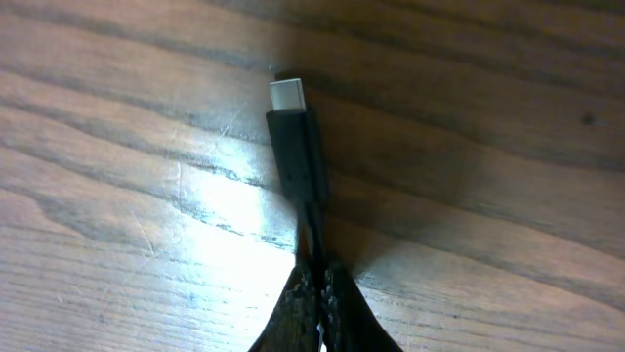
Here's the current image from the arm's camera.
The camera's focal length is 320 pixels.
**Question:** what is distance of the point at 74,242 to the camera
[A] 0.03 m [B] 0.05 m [C] 0.10 m
**Answer:** [C] 0.10 m

**Question:** How much distance separates the camera from the point at 298,271?
[A] 0.16 m [B] 0.09 m [C] 0.05 m
**Answer:** [B] 0.09 m

**Question:** How far apart are the point at 74,242 and the point at 44,287 in real space, point to point? Round it.
**Answer:** 0.03 m

**Question:** What's the distance to the point at 405,291 from the camera position?
[A] 0.07 m [B] 0.10 m
**Answer:** [B] 0.10 m

**Question:** Find the depth of the point at 268,65.
[A] 0.03 m [B] 0.04 m [C] 0.07 m
**Answer:** [C] 0.07 m

**Question:** Would you say the point at 515,275 lies more than 0.043 m from where the camera is?
[A] Yes [B] No
**Answer:** [A] Yes

